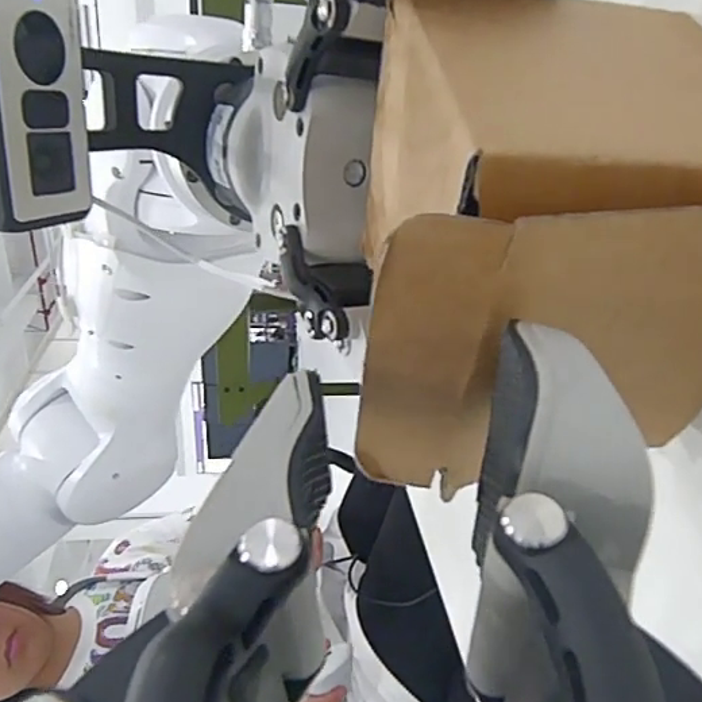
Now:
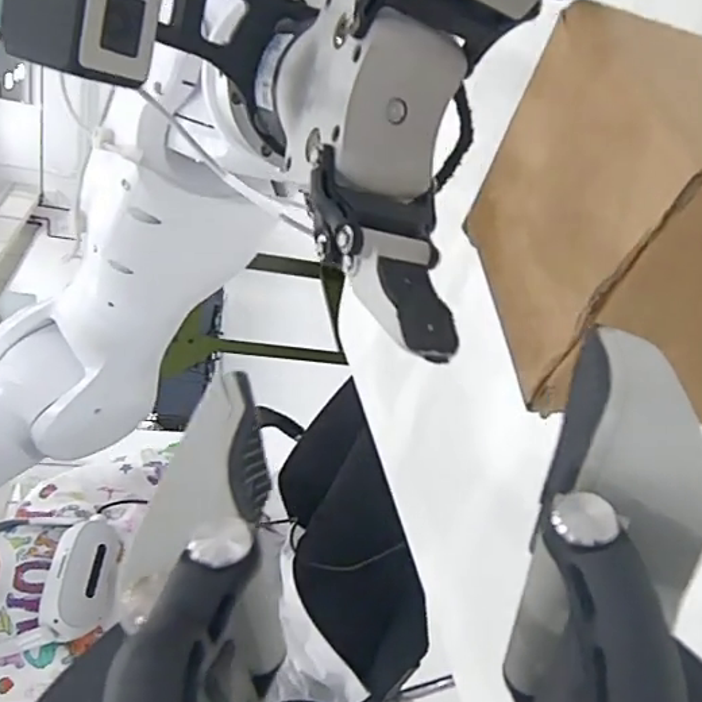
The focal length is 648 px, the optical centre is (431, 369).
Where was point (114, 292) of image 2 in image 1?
[117, 366]
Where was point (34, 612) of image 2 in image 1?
hidden
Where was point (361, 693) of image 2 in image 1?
out of view
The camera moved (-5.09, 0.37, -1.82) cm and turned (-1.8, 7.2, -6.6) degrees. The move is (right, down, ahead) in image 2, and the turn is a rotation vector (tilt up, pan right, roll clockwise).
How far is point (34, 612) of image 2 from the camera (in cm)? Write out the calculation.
Same point in image 1: hidden, so can't triangulate
Estimated depth ~ 78.3 cm
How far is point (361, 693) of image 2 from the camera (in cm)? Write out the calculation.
Same point in image 1: out of view, so can't triangulate
Estimated depth ~ 84.2 cm
